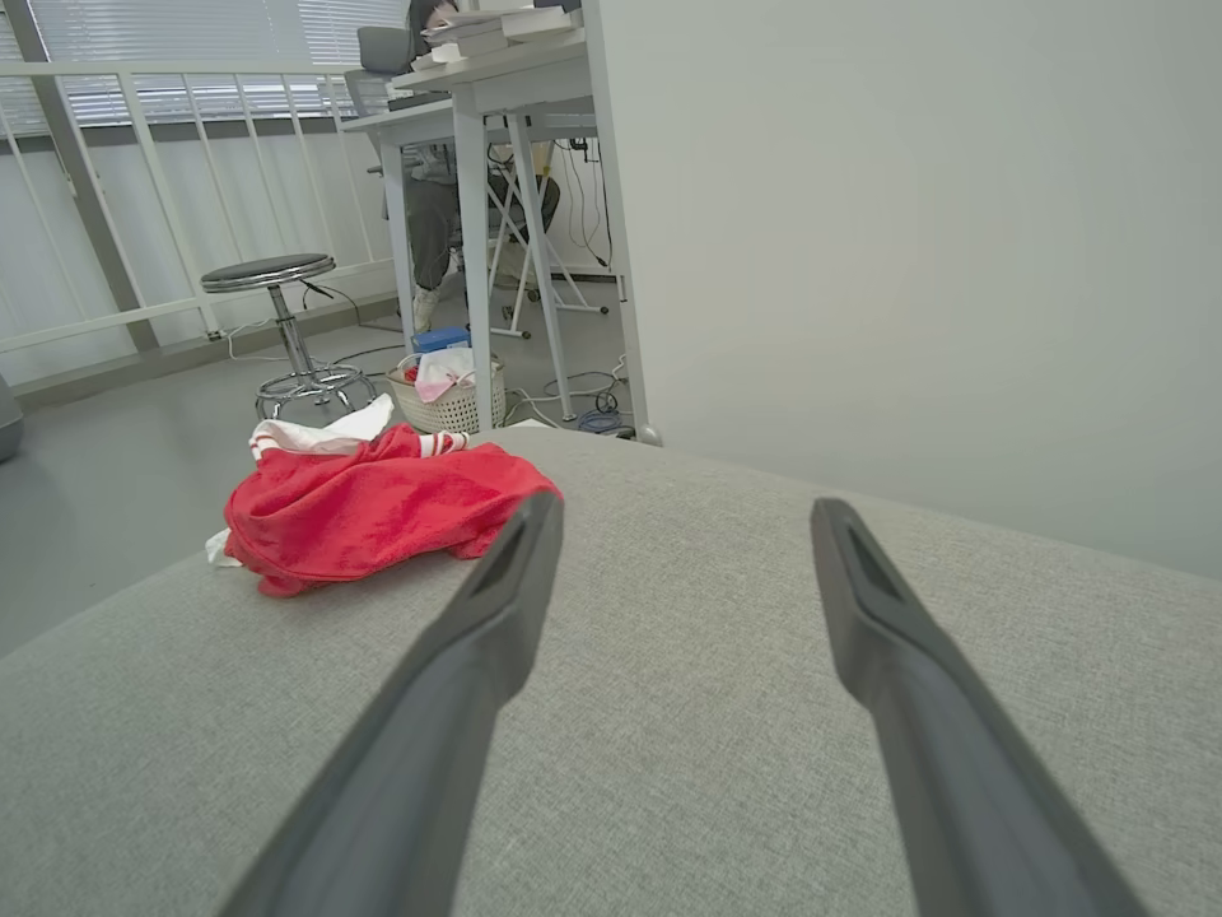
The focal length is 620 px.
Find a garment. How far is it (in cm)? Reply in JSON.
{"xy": [360, 510], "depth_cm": 38.5}
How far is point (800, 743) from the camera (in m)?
0.254
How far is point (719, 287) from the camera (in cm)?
72.7
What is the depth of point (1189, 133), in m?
0.424
